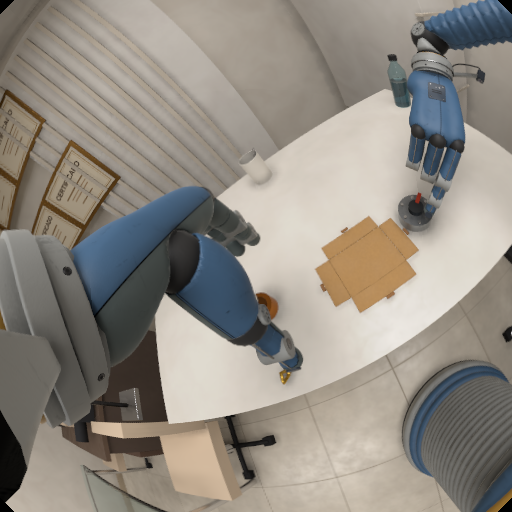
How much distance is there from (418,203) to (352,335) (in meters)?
0.329

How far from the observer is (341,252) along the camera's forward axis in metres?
0.476

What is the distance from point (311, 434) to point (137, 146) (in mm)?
2222

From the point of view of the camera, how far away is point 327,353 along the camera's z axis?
1.299 feet

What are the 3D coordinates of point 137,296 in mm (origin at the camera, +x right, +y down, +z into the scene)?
(-49, 17, 77)

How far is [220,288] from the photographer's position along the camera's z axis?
12.1 cm

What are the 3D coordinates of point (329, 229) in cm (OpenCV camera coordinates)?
(19.0, -6.9, 52.4)

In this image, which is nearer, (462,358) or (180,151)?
(462,358)

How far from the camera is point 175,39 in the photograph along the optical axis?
78.1 centimetres

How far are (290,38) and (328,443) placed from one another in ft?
8.956

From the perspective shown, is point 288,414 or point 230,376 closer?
point 230,376

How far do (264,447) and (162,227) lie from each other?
1464mm

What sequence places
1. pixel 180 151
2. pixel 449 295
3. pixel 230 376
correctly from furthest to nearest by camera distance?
pixel 180 151 > pixel 230 376 > pixel 449 295

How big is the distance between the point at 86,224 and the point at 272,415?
217.3 cm

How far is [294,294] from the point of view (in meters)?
0.501

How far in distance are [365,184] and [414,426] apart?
3.212ft

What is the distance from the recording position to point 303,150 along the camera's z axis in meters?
0.722

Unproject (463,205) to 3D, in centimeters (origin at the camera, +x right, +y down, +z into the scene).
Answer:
(50.4, -12.3, 32.9)

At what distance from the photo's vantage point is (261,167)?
70.2 centimetres

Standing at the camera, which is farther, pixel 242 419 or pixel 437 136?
pixel 242 419

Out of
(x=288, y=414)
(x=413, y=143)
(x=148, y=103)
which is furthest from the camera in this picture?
(x=148, y=103)

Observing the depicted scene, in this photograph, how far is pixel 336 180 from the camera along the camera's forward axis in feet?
1.896

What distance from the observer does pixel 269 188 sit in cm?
72.5
